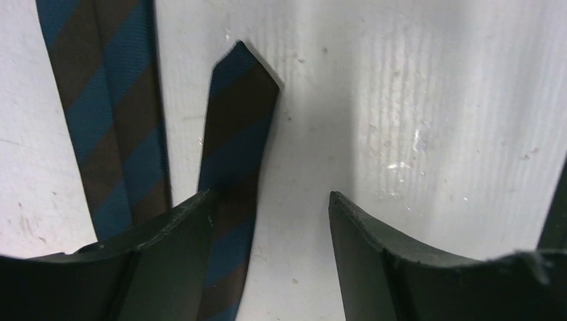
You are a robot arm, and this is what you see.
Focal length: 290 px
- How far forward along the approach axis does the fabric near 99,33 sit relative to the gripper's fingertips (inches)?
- approx. 2.0in
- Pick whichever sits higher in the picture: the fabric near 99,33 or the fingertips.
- the fabric near 99,33
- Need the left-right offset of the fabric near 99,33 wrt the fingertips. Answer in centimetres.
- left by 8.2cm
